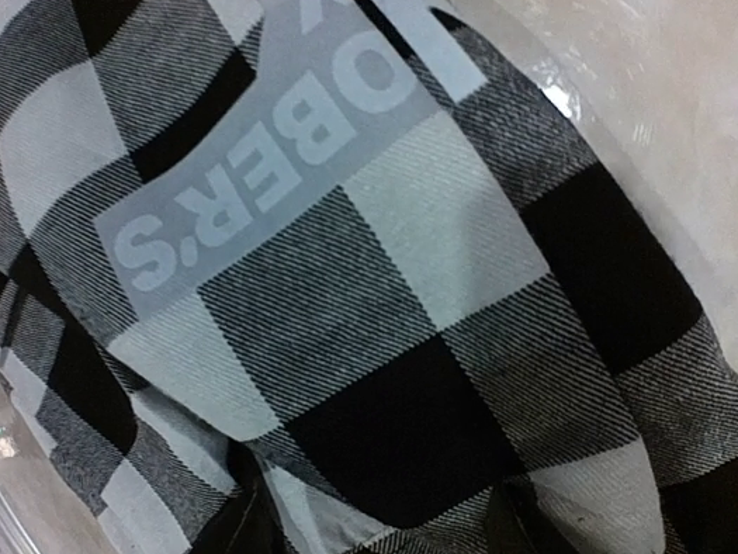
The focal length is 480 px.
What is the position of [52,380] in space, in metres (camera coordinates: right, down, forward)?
(-0.115, 0.038, 0.146)

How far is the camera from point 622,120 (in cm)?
8.7

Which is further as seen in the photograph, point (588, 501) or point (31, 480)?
point (31, 480)

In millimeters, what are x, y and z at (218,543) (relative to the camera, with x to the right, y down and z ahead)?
(-26, 45, 70)

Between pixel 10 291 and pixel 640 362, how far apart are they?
0.189 metres

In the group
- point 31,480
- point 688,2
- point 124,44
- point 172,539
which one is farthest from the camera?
point 31,480

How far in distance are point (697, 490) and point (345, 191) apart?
0.095 m

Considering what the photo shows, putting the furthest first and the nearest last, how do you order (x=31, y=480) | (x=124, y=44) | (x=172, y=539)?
(x=31, y=480) → (x=172, y=539) → (x=124, y=44)

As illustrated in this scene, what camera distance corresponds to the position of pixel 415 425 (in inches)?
3.71

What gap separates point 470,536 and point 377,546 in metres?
0.028

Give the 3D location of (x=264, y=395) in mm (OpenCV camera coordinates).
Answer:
(-21, 25, 96)

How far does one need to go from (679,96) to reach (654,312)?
4.7 centimetres

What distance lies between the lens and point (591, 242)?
7.8 cm

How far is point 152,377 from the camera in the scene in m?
0.099

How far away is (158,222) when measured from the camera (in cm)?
9.7

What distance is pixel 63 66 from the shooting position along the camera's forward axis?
9.9 centimetres

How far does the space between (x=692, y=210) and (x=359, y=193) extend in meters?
0.070

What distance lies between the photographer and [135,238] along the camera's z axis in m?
0.097

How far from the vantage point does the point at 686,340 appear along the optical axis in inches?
2.87

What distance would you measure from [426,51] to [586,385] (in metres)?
0.068

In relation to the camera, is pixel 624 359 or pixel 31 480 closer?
pixel 624 359

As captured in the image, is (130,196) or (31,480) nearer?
(130,196)

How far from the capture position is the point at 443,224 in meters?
0.085
